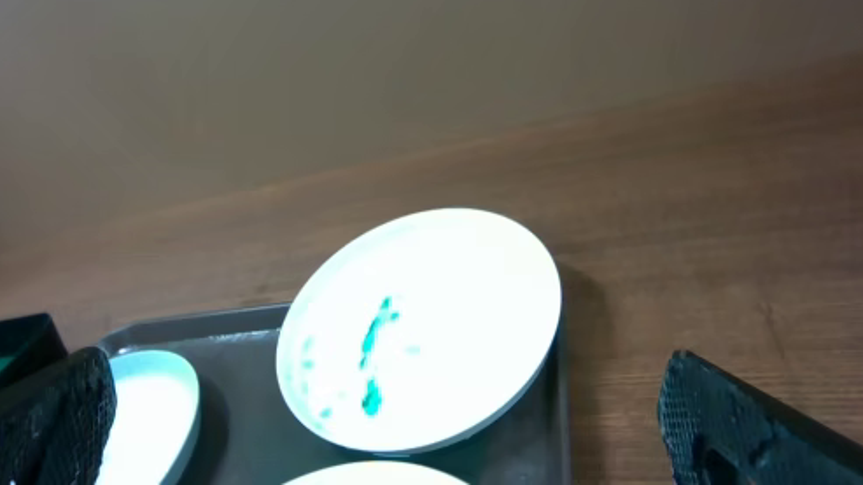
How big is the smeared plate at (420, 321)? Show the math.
Actual size ≈ 17.8 cm
Edges: (291, 410), (549, 255)
Size in the image = √((549 − 291)² + (410 − 255)²) = 301 px
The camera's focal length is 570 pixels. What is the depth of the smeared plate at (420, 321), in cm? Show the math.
Depth = focal length × actual size / size in the image = 570 × 17.8 / 301 = 33.7 cm
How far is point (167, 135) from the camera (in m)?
0.722
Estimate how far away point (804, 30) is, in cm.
50.9
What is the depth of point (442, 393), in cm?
31.8
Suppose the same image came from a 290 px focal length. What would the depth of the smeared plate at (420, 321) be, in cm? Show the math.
Depth = focal length × actual size / size in the image = 290 × 17.8 / 301 = 17.1 cm
